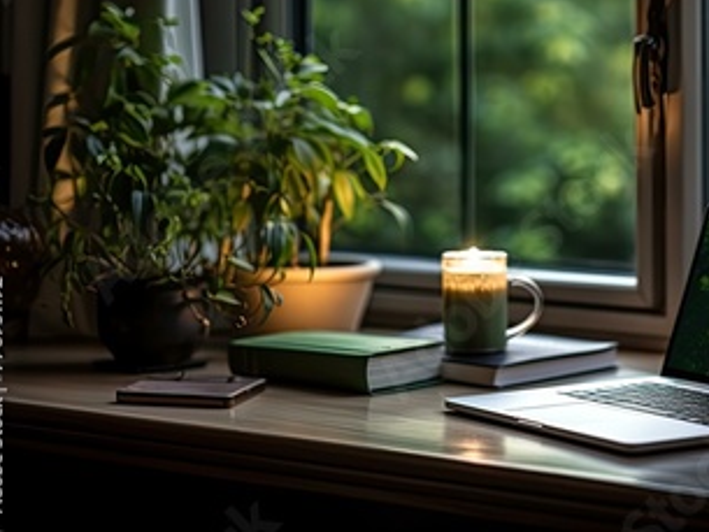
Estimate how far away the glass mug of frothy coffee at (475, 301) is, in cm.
230.3
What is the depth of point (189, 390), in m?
2.158
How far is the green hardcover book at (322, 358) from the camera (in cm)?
226.0
